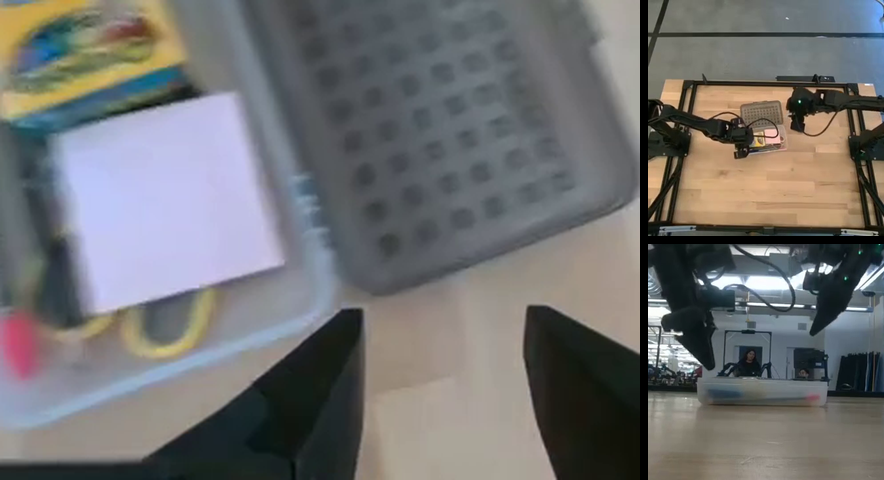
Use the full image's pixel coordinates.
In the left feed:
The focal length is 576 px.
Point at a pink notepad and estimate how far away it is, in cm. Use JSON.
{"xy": [170, 205], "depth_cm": 24.0}
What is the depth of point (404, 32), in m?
0.289
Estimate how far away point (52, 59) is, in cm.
22.1
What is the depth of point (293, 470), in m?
0.057
